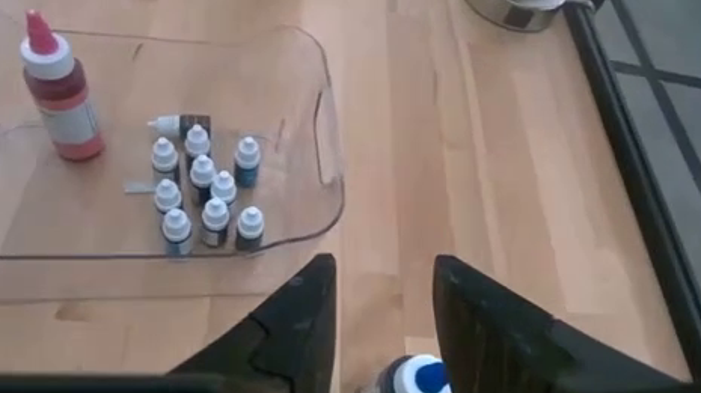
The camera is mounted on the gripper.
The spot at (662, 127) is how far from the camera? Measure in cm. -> 197.7
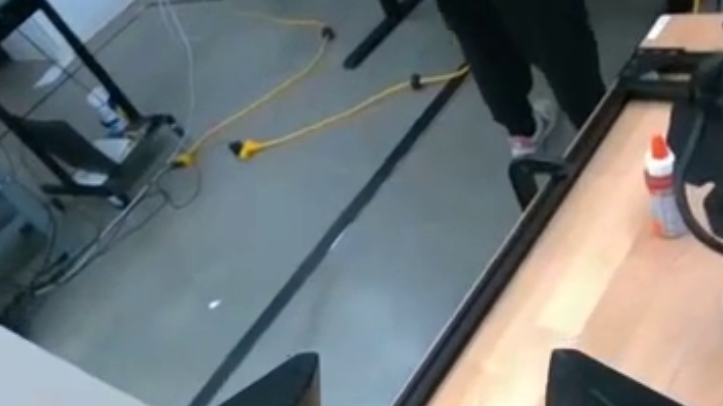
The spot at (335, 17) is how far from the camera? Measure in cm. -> 366.1
